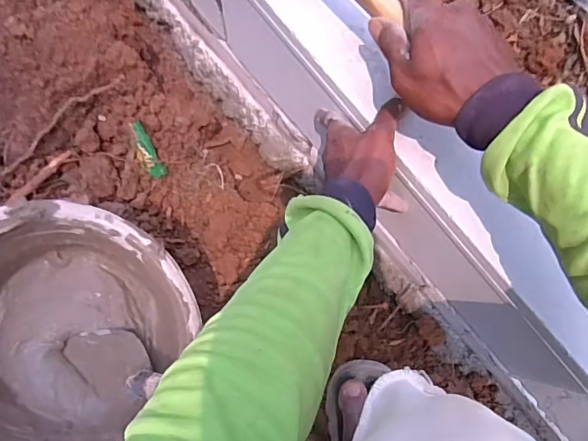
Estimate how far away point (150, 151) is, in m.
0.598
